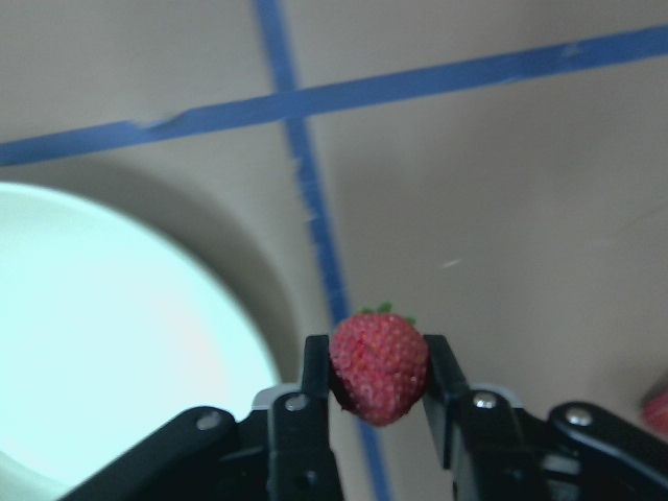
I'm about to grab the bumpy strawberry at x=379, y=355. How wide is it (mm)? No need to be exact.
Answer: 26
